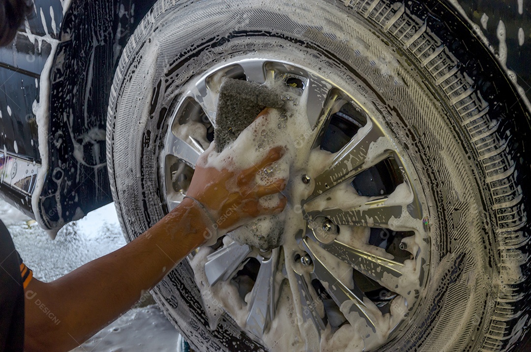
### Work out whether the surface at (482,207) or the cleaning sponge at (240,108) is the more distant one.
The cleaning sponge at (240,108) sits farther back.

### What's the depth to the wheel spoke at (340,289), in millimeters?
I'd say 1117 mm.

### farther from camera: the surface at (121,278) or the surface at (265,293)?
The surface at (265,293) is deeper.

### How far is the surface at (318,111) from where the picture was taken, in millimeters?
The surface at (318,111) sits about 1052 mm away.

